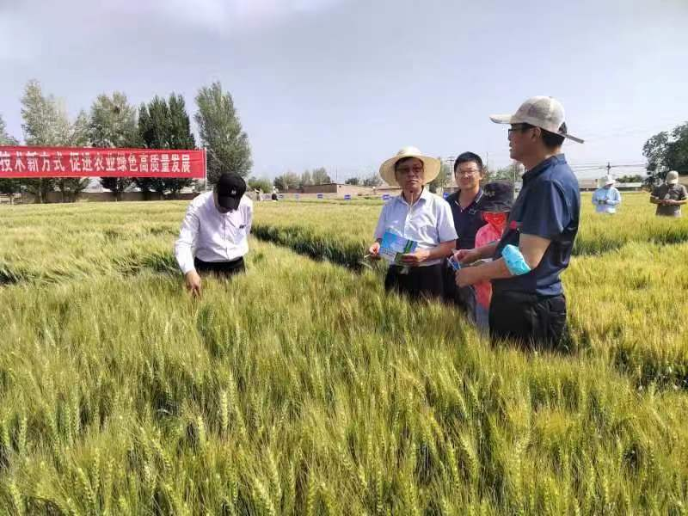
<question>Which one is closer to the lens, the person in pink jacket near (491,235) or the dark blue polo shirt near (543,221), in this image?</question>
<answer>The dark blue polo shirt is closest.</answer>
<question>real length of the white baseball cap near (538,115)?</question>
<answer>About 0.32 m.</answer>
